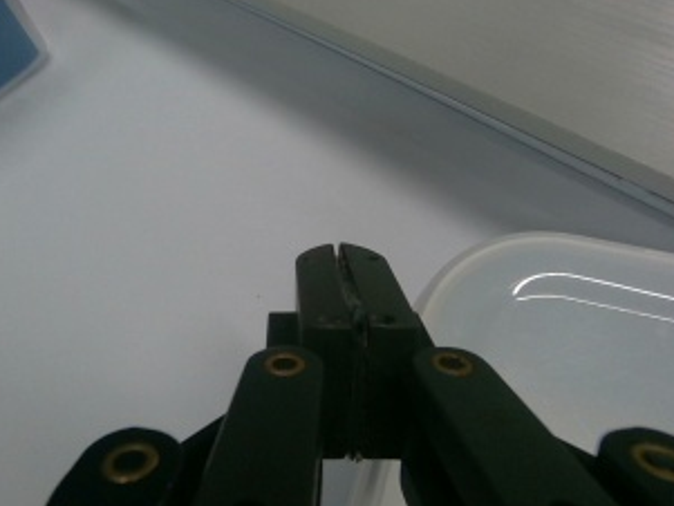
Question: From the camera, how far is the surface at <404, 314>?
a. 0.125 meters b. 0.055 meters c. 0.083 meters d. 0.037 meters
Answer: c

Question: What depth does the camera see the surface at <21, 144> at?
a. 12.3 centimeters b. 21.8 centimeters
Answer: b

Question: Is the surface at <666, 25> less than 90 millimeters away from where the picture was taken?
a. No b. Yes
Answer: a

